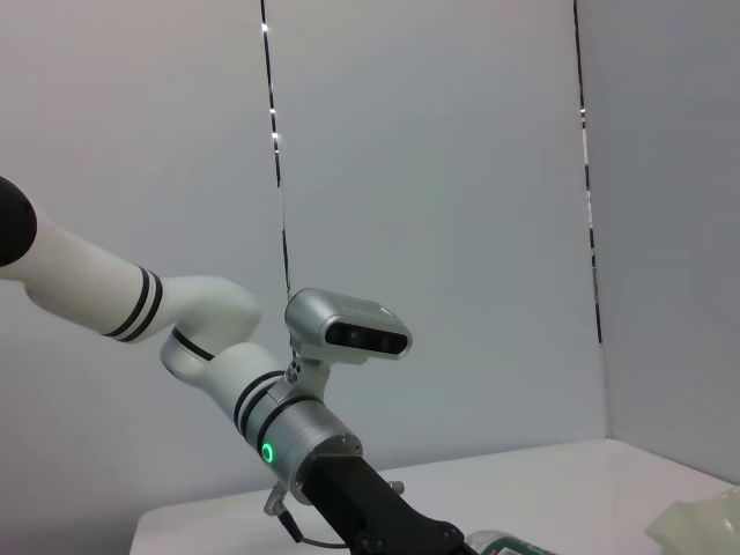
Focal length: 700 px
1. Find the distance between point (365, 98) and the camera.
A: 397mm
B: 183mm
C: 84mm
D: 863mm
D
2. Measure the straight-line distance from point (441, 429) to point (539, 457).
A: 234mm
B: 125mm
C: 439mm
B
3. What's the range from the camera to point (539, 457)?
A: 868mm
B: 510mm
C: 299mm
A
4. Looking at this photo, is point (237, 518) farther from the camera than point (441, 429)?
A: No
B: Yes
A
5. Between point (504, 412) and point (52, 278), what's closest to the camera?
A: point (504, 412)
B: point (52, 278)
B
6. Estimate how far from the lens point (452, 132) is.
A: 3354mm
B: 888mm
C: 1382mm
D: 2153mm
B
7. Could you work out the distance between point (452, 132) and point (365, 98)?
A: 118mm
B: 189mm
A
